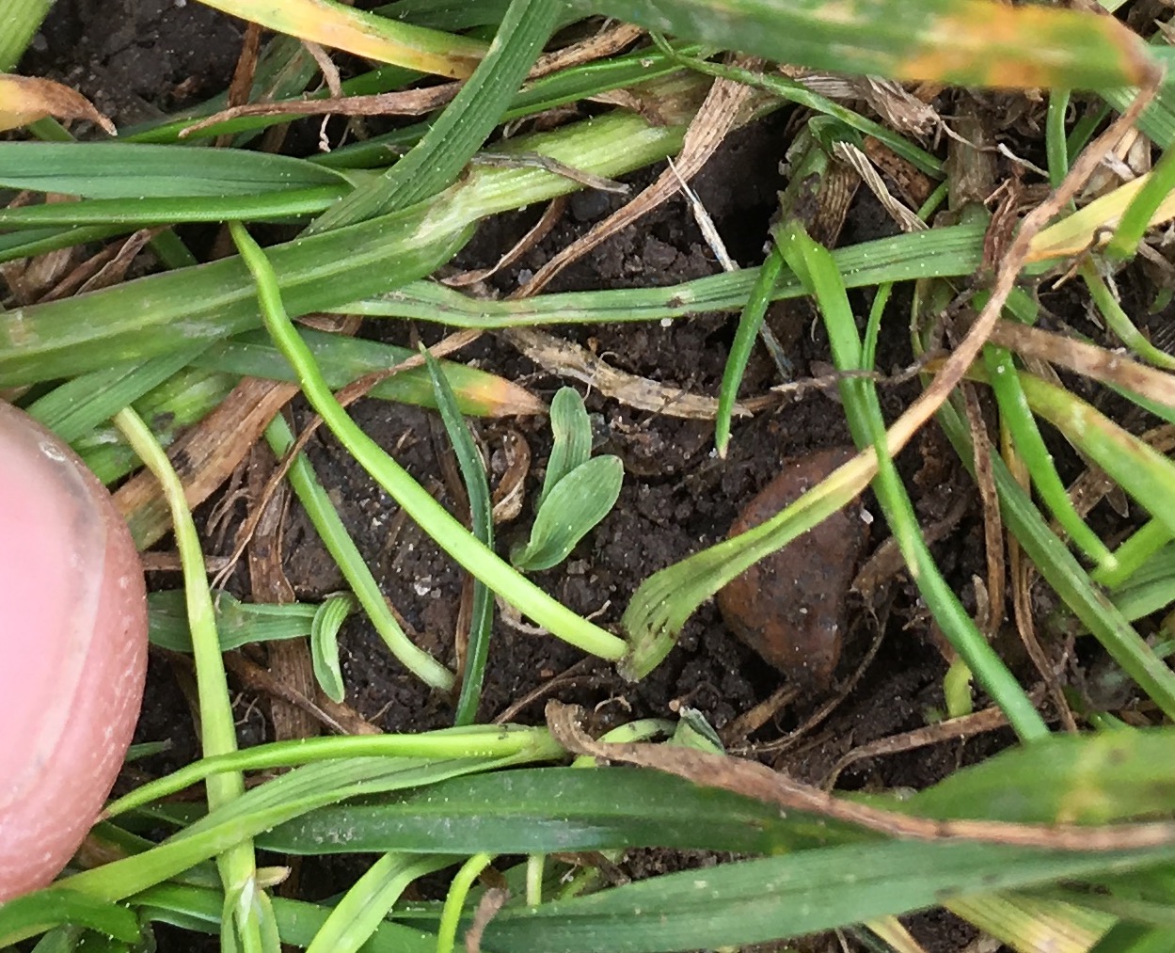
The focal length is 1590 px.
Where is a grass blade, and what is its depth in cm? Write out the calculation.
Position in the image: (413, 489)
Endpoints: (232, 228), (607, 659)
Size in pixels = √((607 − 232)² + (659 − 228)²) = 571 px
Real size ≈ 2.3 cm
Distance = focal length × real size ÷ size in pixels = 1590 × 2.3 ÷ 571 = 6.4 cm
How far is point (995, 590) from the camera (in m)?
0.067
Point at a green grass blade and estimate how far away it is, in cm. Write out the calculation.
Position in the image: (690, 295)
Endpoints: (338, 309), (981, 253)
Size in pixels = √((981 − 338)² + (309 − 253)²) = 645 px
Real size ≈ 2.7 cm
Distance = focal length × real size ÷ size in pixels = 1590 × 2.7 ÷ 645 = 6.7 cm
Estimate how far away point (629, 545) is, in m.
0.070
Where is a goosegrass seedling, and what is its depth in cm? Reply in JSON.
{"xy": [569, 487], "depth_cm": 6.7}
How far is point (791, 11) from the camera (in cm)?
5.2
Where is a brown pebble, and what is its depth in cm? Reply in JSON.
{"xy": [798, 577], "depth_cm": 6.8}
